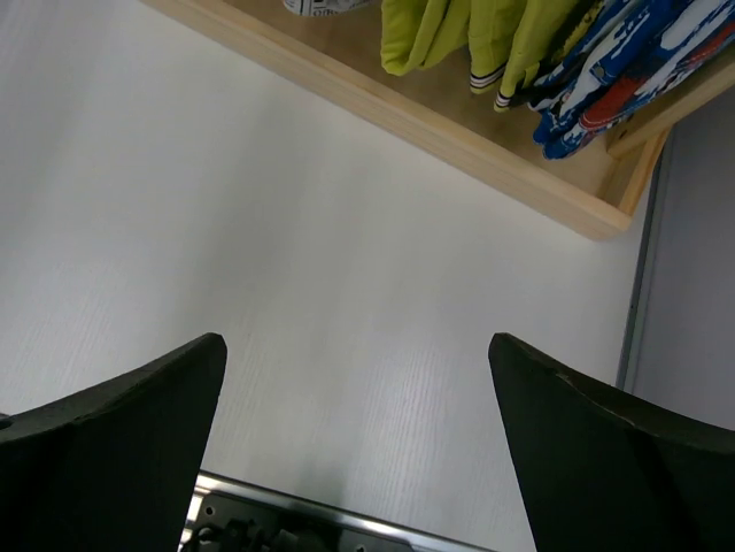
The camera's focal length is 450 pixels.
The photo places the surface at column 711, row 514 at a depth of 2.3 in.
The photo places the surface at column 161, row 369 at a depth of 4.2 in.
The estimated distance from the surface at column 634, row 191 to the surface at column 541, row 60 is 6.9 in.
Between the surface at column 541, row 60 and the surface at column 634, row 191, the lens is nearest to the surface at column 541, row 60.
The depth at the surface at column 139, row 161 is 17.8 in.
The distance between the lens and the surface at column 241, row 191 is 17.9 in.
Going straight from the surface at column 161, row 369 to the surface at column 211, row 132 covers 16.2 in.
